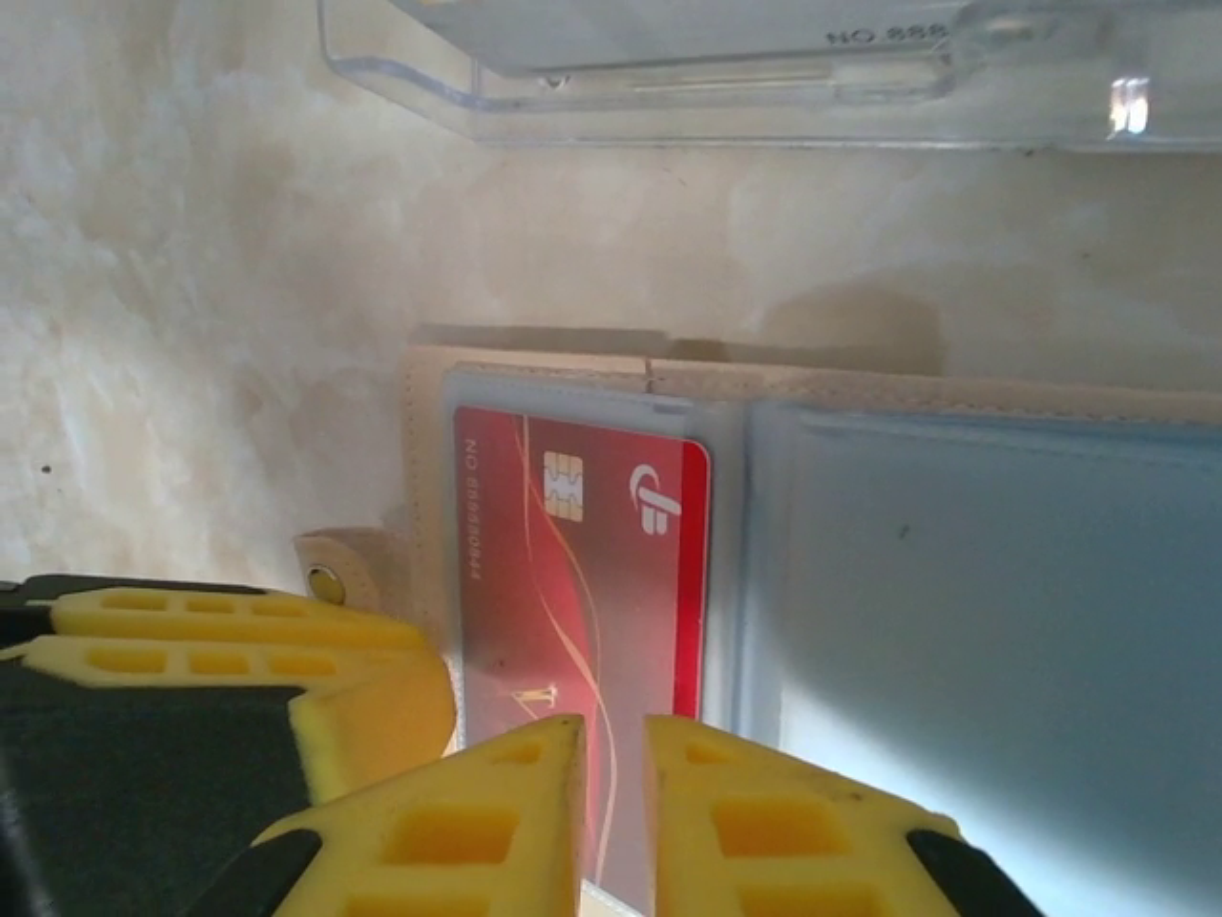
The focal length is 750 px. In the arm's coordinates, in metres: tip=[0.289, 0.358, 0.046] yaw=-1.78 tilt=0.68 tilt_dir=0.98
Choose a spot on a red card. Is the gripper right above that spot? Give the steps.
Red card: pixel (583, 520)
Where the gripper would land: (716, 673)
Offset right in the picture ≈ -0.025 m
Offset up in the picture ≈ 0.020 m
Picture right, in the arm's axes = (cos(yaw), sin(yaw)) = (cos(-1.78), sin(-1.78)) = (-0.208, -0.978)
Picture up, in the arm's axes = (-sin(yaw), cos(yaw)) = (0.978, -0.208)
Move = offset right × picture right + offset up × picture up = -0.025 × (-0.208, -0.978) + 0.020 × (0.978, -0.208) = (0.025, 0.020) m
Goal = tip + move = (0.289, 0.358) + (0.025, 0.020) = (0.314, 0.378) m
Length of the move = √(0.025² + 0.020²) = 0.032 m
Lined up (within 0.02 m)? 0.032 ≥ 0.02, so no
